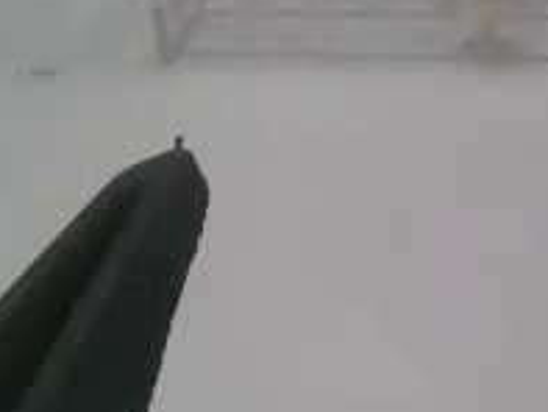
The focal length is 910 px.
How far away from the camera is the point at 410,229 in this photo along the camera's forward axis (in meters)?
0.377

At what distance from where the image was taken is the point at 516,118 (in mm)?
431

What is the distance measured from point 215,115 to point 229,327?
147 millimetres

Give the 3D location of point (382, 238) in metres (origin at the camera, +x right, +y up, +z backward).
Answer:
(0.046, -0.013, -0.374)

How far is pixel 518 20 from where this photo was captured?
48.0cm

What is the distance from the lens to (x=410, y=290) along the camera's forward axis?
348mm

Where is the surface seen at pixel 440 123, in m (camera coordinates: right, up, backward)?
(0.081, 0.040, -0.433)

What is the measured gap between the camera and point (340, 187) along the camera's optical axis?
40.3 cm

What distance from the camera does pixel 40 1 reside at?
0.586 metres

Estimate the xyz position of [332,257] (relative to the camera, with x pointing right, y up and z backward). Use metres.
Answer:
(0.025, -0.021, -0.369)

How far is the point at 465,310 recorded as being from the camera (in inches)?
13.22

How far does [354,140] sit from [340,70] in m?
0.066

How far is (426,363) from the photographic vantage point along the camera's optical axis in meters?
0.318

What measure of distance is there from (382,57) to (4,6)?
0.775 ft

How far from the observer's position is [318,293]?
1.162ft
